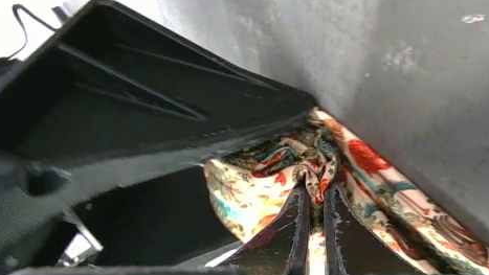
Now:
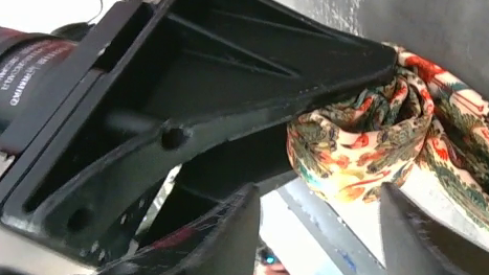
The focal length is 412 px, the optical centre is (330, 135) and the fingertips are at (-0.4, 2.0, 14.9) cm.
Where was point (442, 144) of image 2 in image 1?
[389, 236]
